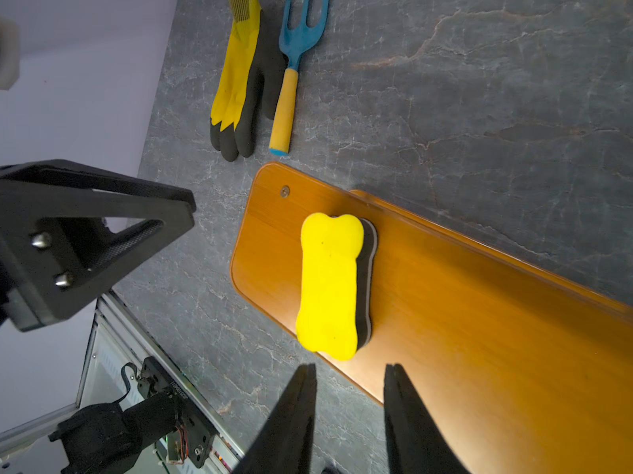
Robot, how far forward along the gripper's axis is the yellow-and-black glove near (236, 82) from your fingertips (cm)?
Looks like 35.8 cm.
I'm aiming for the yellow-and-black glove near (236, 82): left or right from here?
The answer is left.
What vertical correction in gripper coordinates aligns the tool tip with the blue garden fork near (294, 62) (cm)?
It's 11.6 cm up.
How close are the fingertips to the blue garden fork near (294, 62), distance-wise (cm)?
36.3 cm, roughly.
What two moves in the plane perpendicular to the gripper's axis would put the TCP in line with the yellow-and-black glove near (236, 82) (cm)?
Move 15.8 cm left and 9.4 cm up.
